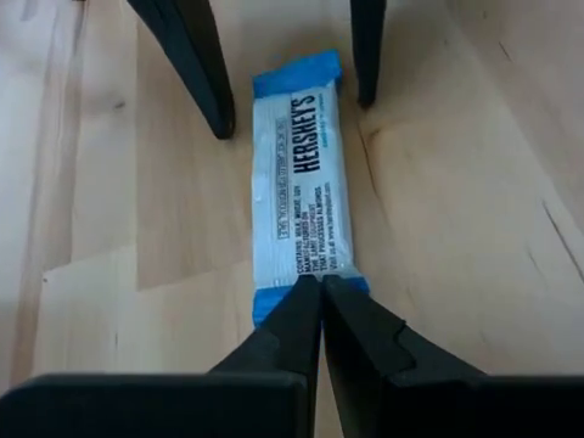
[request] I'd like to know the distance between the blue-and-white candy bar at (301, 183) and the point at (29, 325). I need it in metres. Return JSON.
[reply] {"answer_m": 0.115}
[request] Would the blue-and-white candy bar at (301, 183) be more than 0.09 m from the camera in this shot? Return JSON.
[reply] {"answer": true}
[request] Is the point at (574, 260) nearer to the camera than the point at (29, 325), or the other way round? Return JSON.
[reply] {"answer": "point at (574, 260)"}
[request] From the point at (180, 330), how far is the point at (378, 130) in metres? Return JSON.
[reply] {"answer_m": 0.091}
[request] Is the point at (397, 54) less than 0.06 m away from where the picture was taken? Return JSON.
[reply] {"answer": false}
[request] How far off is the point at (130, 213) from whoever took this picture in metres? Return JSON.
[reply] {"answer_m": 0.151}
